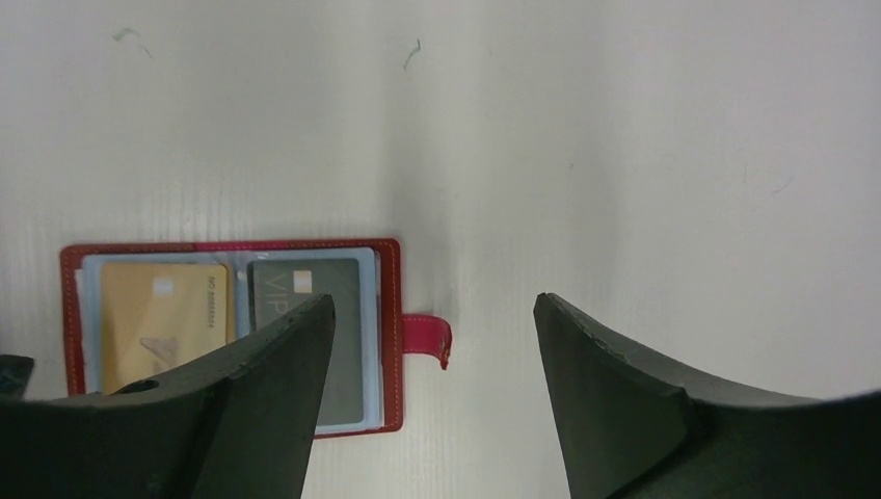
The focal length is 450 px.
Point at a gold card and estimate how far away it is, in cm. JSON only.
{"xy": [163, 298], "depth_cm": 21.3}
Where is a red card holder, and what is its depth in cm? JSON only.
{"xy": [411, 333], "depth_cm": 24.3}
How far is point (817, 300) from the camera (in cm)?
29.0
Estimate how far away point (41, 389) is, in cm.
21.4
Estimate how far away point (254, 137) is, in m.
0.222
